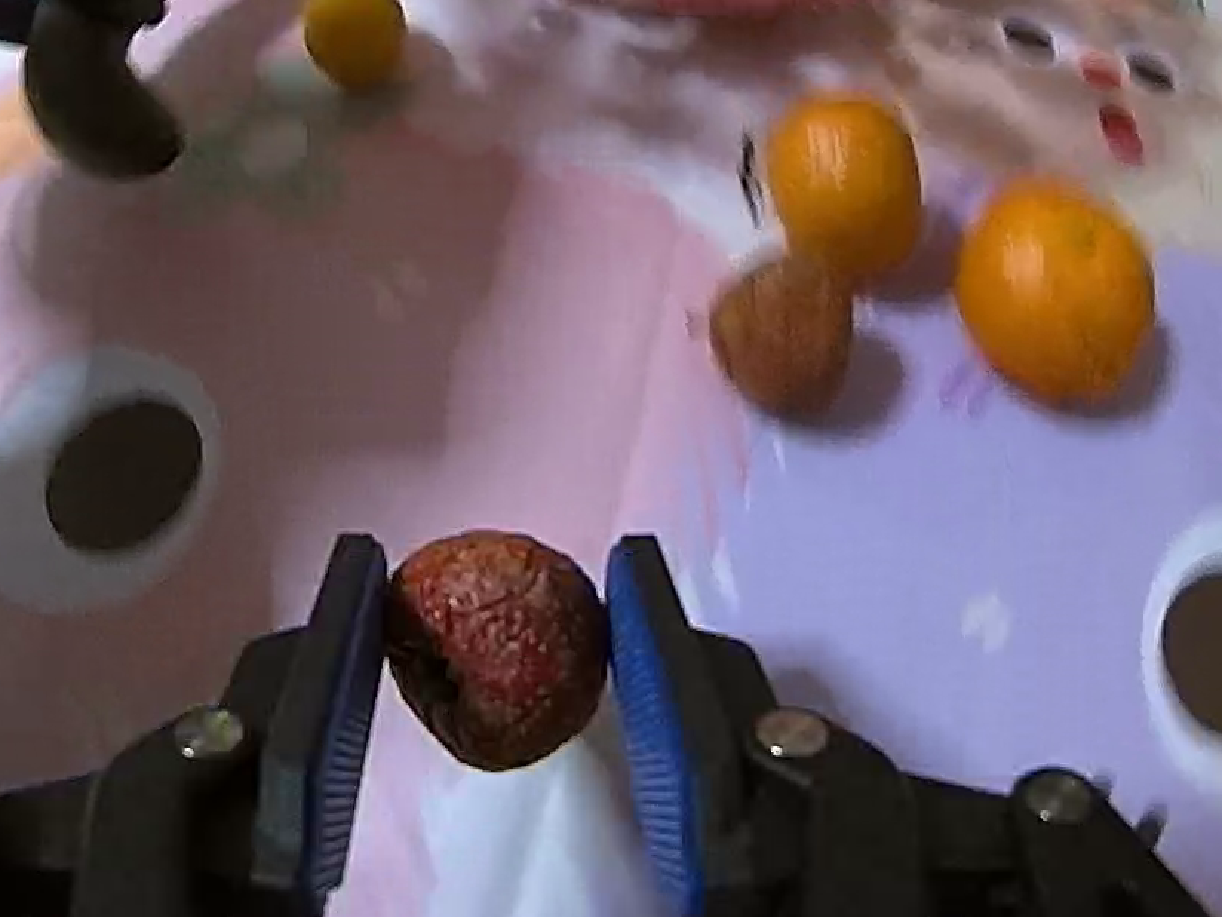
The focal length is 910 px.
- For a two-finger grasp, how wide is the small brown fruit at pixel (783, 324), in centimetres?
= 2.9
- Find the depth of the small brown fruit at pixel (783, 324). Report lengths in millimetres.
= 163
